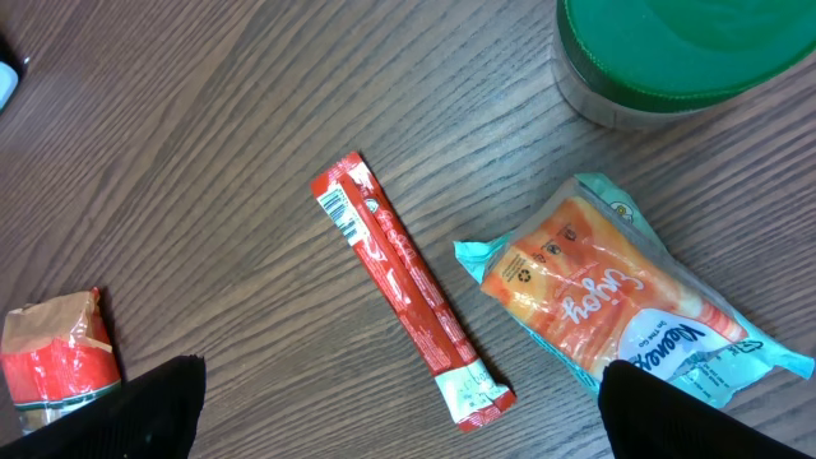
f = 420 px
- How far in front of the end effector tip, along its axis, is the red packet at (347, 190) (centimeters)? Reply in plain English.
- Around 13.6 cm to go.
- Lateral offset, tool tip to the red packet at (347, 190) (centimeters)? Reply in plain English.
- That's 3.1 cm to the left.
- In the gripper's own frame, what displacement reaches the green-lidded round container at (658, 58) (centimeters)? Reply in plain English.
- You'd move 6.5 cm to the right, 6.7 cm up and 4.3 cm forward.
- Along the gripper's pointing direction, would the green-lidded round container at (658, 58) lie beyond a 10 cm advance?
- No
